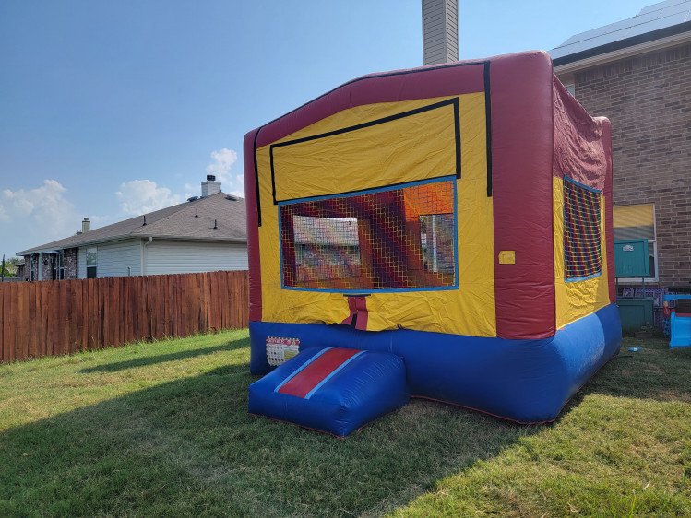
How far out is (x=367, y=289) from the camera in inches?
176

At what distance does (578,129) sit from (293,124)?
304 cm

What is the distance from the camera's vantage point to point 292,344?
4946 millimetres

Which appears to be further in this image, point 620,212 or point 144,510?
point 620,212

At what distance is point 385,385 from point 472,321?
3.00 ft

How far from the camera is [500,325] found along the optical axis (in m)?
3.57

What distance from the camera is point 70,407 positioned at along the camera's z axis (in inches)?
183

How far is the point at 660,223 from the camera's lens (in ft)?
25.1

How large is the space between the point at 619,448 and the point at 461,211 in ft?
6.78

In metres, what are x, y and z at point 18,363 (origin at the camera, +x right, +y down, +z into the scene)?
(-5.69, 1.82, 7.73)

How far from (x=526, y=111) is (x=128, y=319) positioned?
27.9 ft

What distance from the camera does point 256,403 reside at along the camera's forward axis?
3925mm

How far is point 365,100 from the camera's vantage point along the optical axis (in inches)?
171

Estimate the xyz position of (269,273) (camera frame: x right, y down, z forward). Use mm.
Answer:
(-898, 169, 5267)

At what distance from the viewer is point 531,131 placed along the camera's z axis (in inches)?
137

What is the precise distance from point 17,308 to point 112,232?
8.40 meters

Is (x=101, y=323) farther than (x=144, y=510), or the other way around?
(x=101, y=323)

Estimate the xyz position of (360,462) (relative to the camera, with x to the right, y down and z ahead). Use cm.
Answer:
(10, 136, 297)

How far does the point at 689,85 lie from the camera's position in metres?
7.45

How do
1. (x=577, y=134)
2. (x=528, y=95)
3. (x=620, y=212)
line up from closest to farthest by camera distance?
(x=528, y=95)
(x=577, y=134)
(x=620, y=212)

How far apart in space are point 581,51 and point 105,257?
49.7 feet

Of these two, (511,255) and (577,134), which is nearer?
(511,255)

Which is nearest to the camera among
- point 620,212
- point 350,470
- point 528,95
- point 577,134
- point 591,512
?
point 591,512
